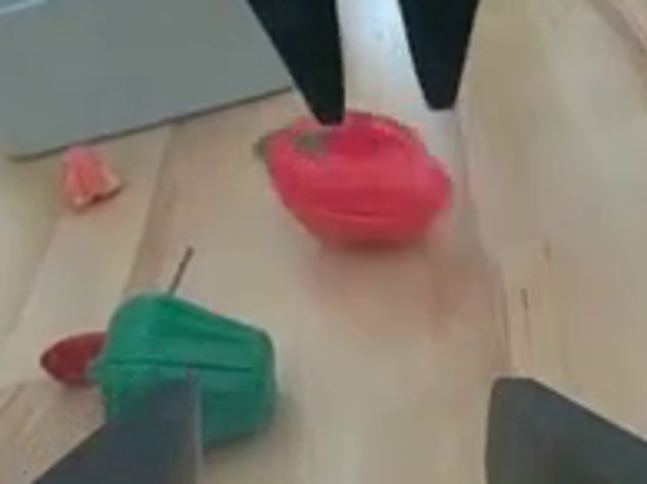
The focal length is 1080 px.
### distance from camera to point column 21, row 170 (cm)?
54.8 centimeters

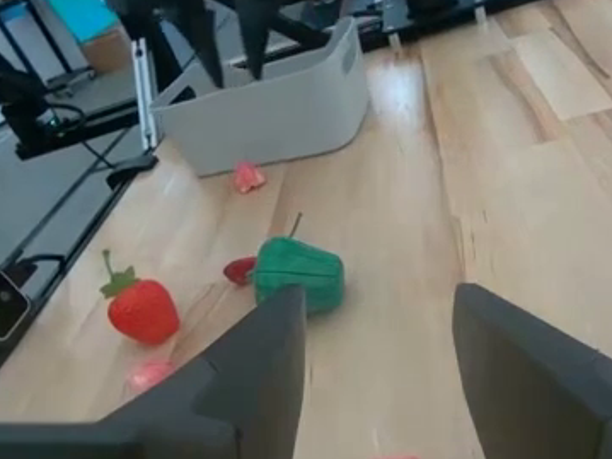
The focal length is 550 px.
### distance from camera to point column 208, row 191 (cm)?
52.8 centimeters

